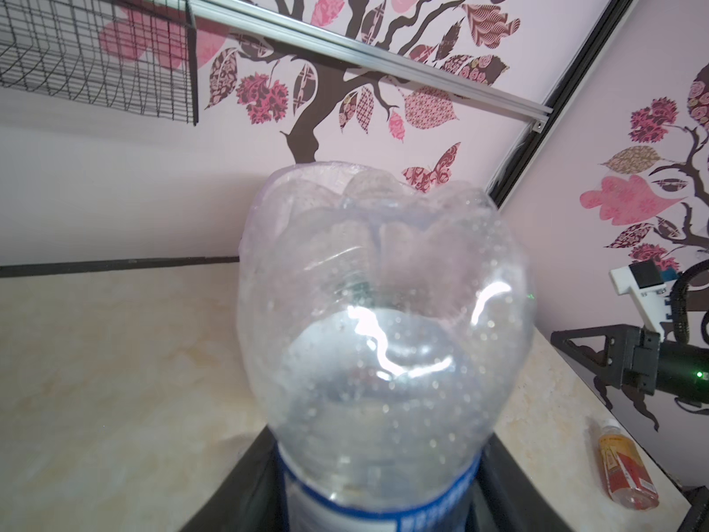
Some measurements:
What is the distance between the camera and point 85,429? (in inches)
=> About 15.4 in.
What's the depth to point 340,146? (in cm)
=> About 62.4 cm.
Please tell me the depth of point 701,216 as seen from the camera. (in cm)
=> About 54.3 cm.
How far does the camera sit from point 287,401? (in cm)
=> About 7.8 cm.
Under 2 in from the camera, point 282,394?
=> No.
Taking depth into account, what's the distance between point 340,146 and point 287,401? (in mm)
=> About 608 mm.
